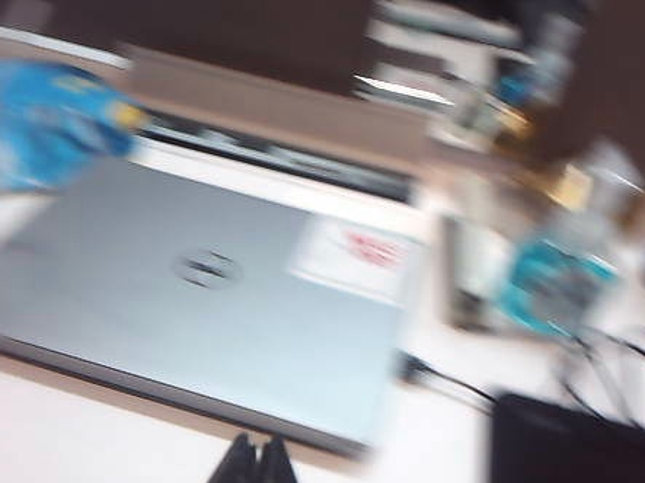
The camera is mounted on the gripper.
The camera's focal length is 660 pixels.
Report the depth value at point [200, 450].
Approx. 42.5 cm

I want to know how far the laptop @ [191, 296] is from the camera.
Approx. 49.9 cm

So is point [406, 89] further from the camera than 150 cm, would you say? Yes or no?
No

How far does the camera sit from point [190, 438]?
Approx. 43.0 cm

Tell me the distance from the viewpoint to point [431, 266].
Approx. 61.0 cm

